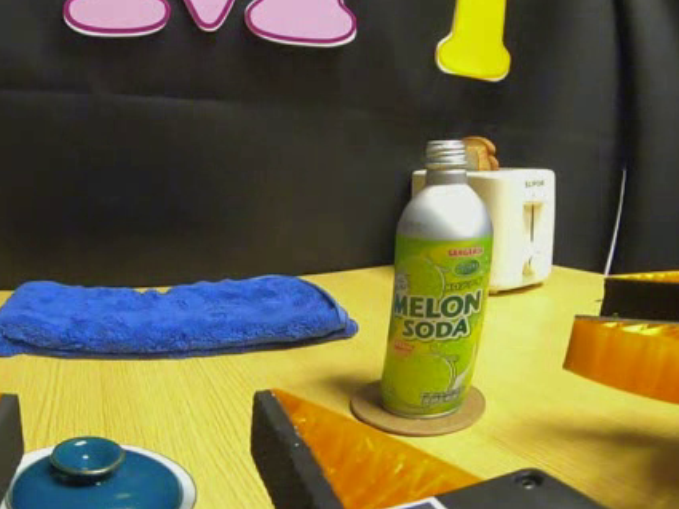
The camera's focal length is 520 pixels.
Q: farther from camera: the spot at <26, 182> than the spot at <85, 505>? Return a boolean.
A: true
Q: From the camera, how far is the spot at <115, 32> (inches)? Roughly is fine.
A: 17 inches
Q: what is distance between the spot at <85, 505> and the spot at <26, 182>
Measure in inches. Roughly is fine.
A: 18 inches
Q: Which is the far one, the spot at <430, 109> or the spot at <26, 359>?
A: the spot at <430, 109>
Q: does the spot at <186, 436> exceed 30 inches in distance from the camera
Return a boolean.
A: false
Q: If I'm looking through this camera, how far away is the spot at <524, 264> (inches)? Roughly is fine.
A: 24 inches
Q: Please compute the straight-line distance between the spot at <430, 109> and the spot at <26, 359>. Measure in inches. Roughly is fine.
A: 23 inches
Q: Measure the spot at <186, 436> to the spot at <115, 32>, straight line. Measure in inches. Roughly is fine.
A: 17 inches
